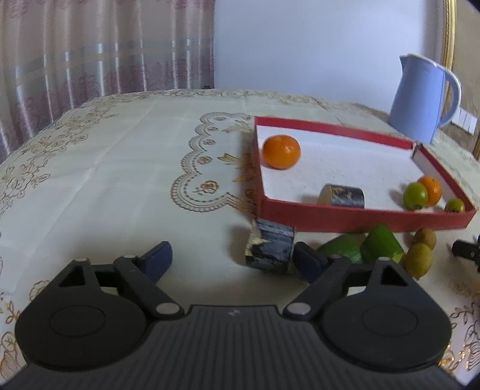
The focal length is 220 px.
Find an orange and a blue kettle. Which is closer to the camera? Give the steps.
Orange: pixel (280, 149), depth ≈ 23.8 cm
Blue kettle: pixel (415, 114), depth ≈ 40.8 cm
Compare the depths: 23.8 < 40.8
Closer: orange
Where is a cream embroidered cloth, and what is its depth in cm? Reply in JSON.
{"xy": [129, 172], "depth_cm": 24.0}
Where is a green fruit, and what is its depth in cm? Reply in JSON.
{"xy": [415, 195], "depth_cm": 19.4}
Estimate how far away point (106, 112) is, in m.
0.42
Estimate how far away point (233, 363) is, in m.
0.04
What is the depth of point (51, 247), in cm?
14.4
